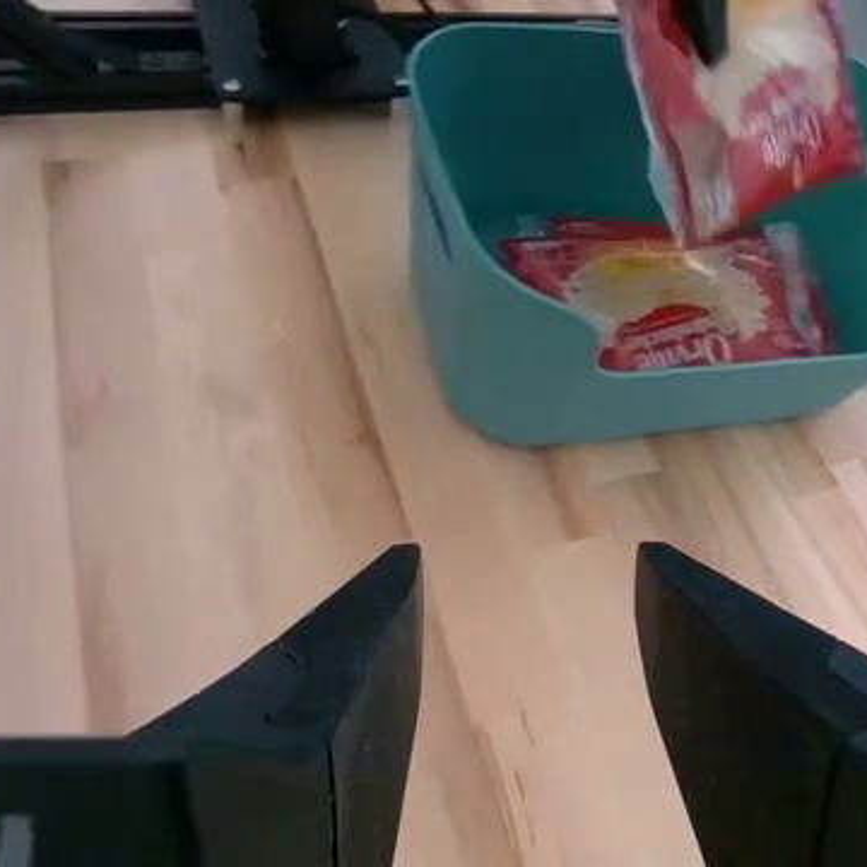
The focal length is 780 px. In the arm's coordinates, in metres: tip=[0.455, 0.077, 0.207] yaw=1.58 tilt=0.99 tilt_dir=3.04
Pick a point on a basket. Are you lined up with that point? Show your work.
Basket: pixel (526, 119)
Going straight down, the gripper lands at: (398, 830)
Offset right in the image ≈ 0.043 m
Offset up in the image ≈ 0.328 m
Image right, in the arm's axes = (cos(yaw), sin(yaw)) = (cos(1.58), sin(1.58)) = (-0.009, 1.000)
Image up, in the arm's axes = (-sin(yaw), cos(yaw)) = (-1.000, -0.009)
Move = offset right * image right + offset up * image up = 0.043 * (-0.009, 1.000) + 0.328 * (-1.000, -0.009) = (-0.328, 0.040) m
Target = tip + move = (0.455, 0.077) + (-0.328, 0.040) = (0.127, 0.117) m
Distance to move = sqrt((-0.328)^2 + 0.040^2) = 0.330 m
Lined up (within 0.02 m)? 0.330 >= 0.02, so no
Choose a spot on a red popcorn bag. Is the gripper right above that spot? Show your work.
Red popcorn bag: pixel (750, 119)
Going straight down, the gripper lands at: (398, 830)
Offset right in the image ≈ 0.109 m
Offset up in the image ≈ 0.225 m
Image right, in the arm's axes = (cos(yaw), sin(yaw)) = (cos(1.58), sin(1.58)) = (-0.009, 1.000)
Image up, in the arm's axes = (-sin(yaw), cos(yaw)) = (-1.000, -0.009)
Move = offset right * image right + offset up * image up = 0.109 * (-0.009, 1.000) + 0.225 * (-1.000, -0.009) = (-0.226, 0.107) m
Target = tip + move = (0.455, 0.077) + (-0.226, 0.107) = (0.229, 0.184) m
Distance to move = sqrt((-0.226)^2 + 0.107^2) = 0.250 m
Lined up (within 0.02 m)? 0.250 >= 0.02, so no
